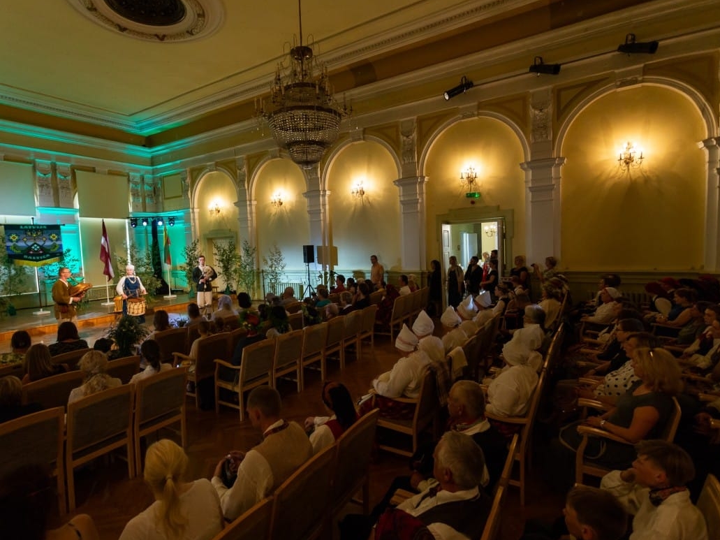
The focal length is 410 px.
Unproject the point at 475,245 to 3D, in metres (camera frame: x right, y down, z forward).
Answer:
(2.90, -0.61, 10.48)

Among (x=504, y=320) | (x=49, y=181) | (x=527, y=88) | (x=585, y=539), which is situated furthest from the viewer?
(x=49, y=181)

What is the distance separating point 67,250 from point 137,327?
8445mm

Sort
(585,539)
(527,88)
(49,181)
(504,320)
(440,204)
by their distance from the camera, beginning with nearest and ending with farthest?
(585,539) → (504,320) → (527,88) → (440,204) → (49,181)

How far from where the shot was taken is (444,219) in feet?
28.5

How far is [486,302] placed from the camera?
19.3 ft

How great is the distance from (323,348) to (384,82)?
6266mm

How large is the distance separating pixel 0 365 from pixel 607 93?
29.2ft

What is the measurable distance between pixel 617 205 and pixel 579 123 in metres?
1.54

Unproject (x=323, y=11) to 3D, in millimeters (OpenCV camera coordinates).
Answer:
(-611, -4279, 6814)

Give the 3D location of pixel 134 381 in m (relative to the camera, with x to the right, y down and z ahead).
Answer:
(-1.77, 0.88, 3.13)

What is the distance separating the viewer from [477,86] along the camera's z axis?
7854mm

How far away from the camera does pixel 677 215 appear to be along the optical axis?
6759 mm

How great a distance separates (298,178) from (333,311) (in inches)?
243

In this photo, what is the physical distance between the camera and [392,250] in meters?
9.39

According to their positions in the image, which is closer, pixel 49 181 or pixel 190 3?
pixel 190 3

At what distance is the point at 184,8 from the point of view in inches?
263

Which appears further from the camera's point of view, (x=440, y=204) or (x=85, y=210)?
(x=85, y=210)

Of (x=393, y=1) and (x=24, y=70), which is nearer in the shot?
(x=393, y=1)

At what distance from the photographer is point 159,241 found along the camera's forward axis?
13.6 meters

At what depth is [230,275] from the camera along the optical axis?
11.6m

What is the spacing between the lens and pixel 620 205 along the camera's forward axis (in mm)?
7124

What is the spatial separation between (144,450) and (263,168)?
29.8 feet
